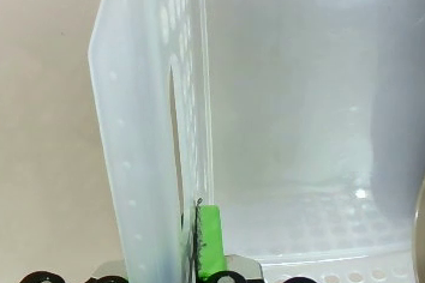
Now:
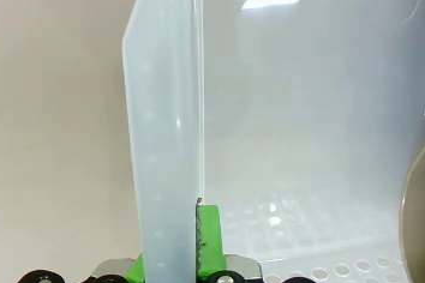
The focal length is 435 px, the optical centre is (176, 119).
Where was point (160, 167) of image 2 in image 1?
moved
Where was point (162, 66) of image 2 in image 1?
moved
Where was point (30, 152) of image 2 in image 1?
out of view
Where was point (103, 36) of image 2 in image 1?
out of view
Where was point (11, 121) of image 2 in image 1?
out of view
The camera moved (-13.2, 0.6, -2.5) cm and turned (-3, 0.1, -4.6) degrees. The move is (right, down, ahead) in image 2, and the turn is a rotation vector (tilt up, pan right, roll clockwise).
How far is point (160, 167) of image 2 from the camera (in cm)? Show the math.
In image 1: it moved, so can't triangulate
Depth by eye ≈ 10.2 cm
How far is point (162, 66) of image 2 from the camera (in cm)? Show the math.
In image 1: it moved, so can't triangulate
Depth by eye ≈ 9.6 cm
